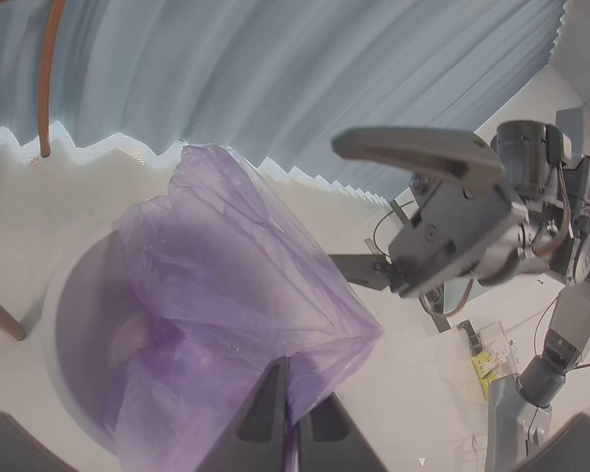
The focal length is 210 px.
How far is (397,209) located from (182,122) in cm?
226.7

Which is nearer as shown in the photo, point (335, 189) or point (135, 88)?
point (135, 88)

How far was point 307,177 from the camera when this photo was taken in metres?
1.13

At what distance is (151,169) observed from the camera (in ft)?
1.61

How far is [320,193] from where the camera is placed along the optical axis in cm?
113.5

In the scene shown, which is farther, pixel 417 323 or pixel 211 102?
pixel 417 323

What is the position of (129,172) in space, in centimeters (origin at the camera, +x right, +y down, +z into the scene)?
(-41.9, -17.1, 43.7)

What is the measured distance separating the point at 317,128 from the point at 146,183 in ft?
2.07

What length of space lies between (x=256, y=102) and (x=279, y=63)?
136mm

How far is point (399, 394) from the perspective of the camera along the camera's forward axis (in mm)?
585

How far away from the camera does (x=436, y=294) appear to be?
4.312ft

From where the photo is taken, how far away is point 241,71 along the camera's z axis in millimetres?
444

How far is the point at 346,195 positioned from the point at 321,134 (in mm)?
651

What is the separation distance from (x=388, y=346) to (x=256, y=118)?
37.18 inches

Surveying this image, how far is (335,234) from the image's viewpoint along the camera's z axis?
39.31 inches

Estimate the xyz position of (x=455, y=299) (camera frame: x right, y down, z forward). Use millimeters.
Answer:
(1140, 425, 1239)

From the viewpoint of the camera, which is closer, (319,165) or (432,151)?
(432,151)

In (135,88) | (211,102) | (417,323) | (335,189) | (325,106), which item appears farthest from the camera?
(335,189)

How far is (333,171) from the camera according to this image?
1153 millimetres

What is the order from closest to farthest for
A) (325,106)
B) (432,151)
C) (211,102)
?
1. (432,151)
2. (211,102)
3. (325,106)

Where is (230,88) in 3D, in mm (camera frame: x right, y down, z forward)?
(-163, -389, 472)

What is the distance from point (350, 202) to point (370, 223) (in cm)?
20.1

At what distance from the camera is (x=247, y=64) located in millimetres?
432
